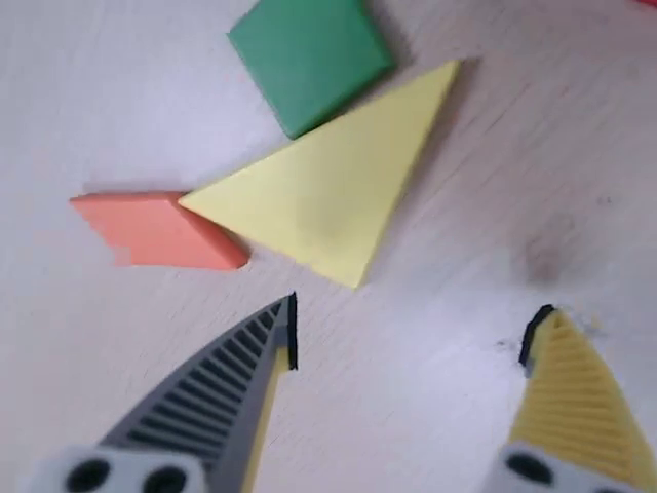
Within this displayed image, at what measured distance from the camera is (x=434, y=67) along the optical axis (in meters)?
0.124

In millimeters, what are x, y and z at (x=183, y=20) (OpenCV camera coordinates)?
(-42, -69, 147)

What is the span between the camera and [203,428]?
0.083 meters

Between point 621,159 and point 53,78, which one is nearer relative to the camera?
point 621,159

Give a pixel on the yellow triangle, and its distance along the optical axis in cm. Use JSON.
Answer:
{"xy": [330, 195], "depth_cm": 14.0}

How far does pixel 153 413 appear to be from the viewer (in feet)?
0.278

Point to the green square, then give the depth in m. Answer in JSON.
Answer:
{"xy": [308, 57], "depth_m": 0.127}

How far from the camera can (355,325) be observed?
15.5 centimetres

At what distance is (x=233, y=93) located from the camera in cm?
14.9

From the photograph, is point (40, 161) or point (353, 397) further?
point (40, 161)

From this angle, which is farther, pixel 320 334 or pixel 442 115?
pixel 320 334

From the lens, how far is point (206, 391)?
9.1 centimetres

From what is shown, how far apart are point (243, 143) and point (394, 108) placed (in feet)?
0.176

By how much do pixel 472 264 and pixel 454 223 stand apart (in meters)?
0.013

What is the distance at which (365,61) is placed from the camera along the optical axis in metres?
0.122

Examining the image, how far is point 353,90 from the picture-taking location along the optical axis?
0.126 m

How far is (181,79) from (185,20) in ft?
0.059

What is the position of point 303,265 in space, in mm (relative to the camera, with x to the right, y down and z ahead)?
(-5, 8, 155)

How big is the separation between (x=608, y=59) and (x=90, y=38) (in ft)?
0.528
